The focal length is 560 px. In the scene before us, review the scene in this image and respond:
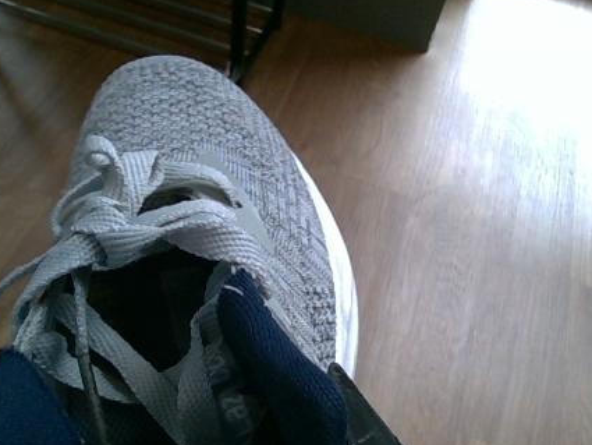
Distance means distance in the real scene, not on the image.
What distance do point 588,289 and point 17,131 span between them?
2.624 ft

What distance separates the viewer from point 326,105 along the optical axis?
2.825 ft

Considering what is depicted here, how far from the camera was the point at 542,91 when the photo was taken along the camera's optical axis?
977mm

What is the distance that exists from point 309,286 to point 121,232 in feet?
0.155

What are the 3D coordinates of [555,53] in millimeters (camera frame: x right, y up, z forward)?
(472, 307, 1053)

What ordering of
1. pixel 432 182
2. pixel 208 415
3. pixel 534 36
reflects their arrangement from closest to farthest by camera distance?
pixel 208 415, pixel 432 182, pixel 534 36

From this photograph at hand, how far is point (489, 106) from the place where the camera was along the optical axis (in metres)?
0.929

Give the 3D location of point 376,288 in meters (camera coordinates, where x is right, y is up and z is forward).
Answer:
(0.098, -0.081, 0.682)

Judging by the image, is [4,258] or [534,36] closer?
[4,258]

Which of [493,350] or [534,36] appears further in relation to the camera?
[534,36]

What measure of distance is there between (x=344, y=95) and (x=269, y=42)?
0.160 meters

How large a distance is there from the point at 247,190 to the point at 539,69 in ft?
3.289

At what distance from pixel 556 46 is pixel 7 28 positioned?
3.144 feet

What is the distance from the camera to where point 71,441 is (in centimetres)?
9.7

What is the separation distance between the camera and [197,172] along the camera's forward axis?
5.54 inches

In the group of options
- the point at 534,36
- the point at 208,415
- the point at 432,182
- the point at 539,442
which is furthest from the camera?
the point at 534,36

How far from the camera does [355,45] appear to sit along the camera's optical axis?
3.171 feet

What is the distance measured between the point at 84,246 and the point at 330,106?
77.8cm

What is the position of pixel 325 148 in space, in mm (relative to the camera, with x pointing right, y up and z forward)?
(41, 105, 807)

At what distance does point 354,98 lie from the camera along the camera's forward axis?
882mm

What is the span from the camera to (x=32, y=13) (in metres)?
0.861

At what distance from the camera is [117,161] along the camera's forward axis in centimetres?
13.8

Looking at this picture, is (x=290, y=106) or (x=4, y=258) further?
(x=290, y=106)
